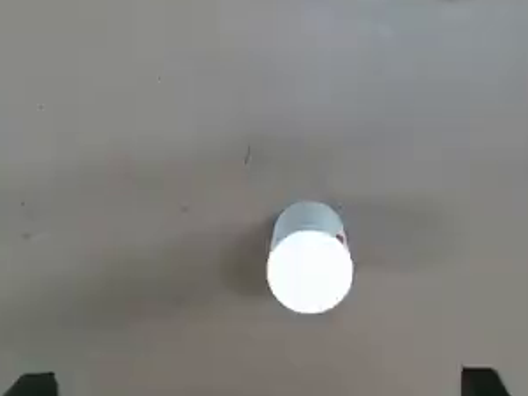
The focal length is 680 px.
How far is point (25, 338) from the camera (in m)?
0.576
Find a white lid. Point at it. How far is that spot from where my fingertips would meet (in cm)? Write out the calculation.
Where the fingertips would meet: at (266, 373), depth ≈ 15.6 cm
White lid: at (310, 263), depth ≈ 43.9 cm
Forward = object depth − fingertip depth = 43.9 − 15.6 = 28.3 cm
Right of the fingertips ≈ 1.3 cm
Down from the fingertips ≈ 2.8 cm
Total distance = √(forward² + right² + down²) = √(28.3² + 1.3² + 2.8²) = 28.5 cm
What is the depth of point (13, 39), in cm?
55.7
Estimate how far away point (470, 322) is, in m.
0.572
